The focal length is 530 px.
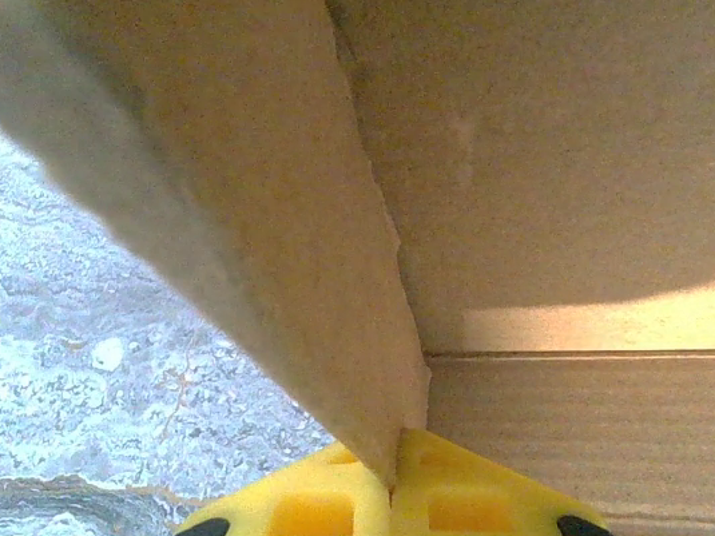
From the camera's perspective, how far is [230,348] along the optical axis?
0.15m

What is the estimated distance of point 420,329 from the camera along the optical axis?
0.12m

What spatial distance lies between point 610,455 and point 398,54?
0.10m

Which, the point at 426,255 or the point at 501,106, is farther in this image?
the point at 426,255

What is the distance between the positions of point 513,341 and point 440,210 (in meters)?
0.05

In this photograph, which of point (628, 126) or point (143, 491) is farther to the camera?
point (143, 491)

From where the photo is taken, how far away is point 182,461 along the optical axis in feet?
0.47

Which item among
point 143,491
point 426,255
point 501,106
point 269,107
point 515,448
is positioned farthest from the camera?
point 143,491

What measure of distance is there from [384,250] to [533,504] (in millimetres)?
45

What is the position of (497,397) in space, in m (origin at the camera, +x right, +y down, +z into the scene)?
(0.034, 0.031, 0.125)

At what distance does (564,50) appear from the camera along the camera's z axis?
2.51 inches

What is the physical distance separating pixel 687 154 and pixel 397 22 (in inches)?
1.85

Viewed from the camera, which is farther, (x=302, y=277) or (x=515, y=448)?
(x=515, y=448)

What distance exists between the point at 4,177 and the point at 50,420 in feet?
0.32

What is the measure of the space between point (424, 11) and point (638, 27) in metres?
0.03

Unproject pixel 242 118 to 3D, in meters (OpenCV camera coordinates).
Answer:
(-0.010, -0.013, 0.045)

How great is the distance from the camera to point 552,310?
0.11 metres

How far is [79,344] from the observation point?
0.542 feet

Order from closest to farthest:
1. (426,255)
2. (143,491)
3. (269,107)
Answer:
(269,107)
(426,255)
(143,491)

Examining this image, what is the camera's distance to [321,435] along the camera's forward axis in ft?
0.45

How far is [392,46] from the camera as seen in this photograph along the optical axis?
0.07 metres

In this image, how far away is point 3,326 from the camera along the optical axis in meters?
0.17

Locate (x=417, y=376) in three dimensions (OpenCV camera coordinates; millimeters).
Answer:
(13, 24, 114)
